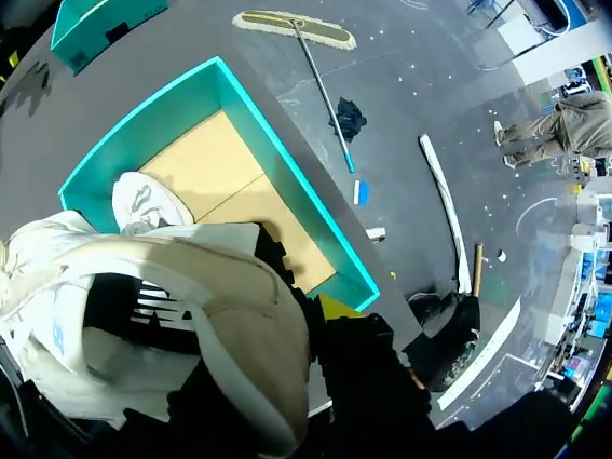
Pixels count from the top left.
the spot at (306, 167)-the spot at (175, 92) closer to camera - The spot at (175, 92).
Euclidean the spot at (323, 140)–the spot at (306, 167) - 0.906 m.
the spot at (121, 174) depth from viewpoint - 0.283 m.
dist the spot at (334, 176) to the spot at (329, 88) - 0.559 m.
